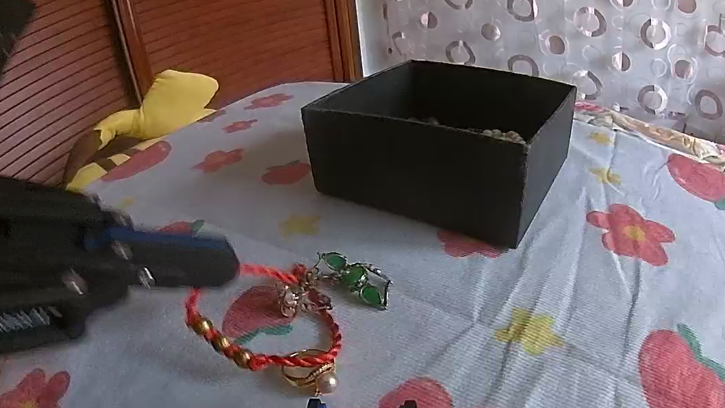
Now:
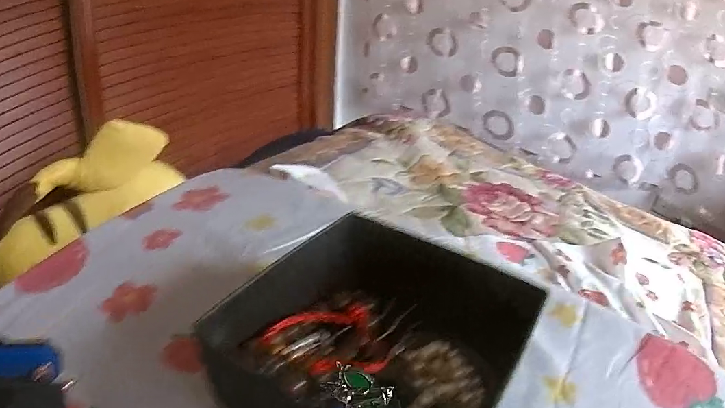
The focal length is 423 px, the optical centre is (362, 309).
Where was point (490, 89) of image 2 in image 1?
[510, 35]
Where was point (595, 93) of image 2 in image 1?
[612, 28]
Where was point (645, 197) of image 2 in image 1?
[673, 125]
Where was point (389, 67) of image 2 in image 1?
[410, 25]
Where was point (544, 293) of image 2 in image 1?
[573, 86]
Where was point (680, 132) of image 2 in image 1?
[697, 58]
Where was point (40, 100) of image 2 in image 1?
[86, 71]
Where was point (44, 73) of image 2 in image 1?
[87, 46]
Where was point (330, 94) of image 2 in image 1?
[356, 56]
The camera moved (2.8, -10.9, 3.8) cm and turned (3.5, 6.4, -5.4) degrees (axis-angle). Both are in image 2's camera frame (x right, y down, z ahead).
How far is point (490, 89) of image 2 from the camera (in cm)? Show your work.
Match in image 1: (510, 35)
Lens distortion: too large to triangulate
Depth ≈ 173.3 cm
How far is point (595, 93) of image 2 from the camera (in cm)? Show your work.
Match in image 1: (612, 28)
Lens distortion: too large to triangulate
Depth ≈ 147.2 cm
